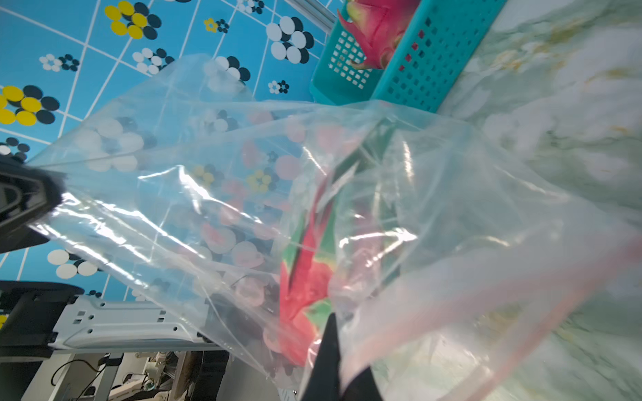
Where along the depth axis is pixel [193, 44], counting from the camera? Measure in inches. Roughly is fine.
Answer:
About 23 in.
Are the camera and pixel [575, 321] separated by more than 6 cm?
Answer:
yes
